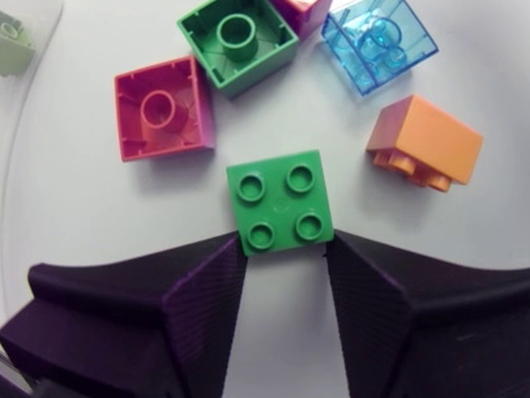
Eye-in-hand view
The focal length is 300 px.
If the screen darkens row by row starting at the bottom, which of the pink brick seen at (159,107) or the green four-stud brick seen at (278,201) goes dark first? the green four-stud brick
Would the green four-stud brick seen at (278,201) have a smaller row number than the pink brick seen at (159,107) in an image array where row 0 is the top? no
To swap the green four-stud brick seen at (278,201) and the orange brick seen at (427,142), which way should someone at the camera slide the orange brick seen at (427,142), left or right? left
From this camera angle, which side of the green four-stud brick seen at (278,201) should you avoid searching to find the orange brick seen at (427,142): right or left? left
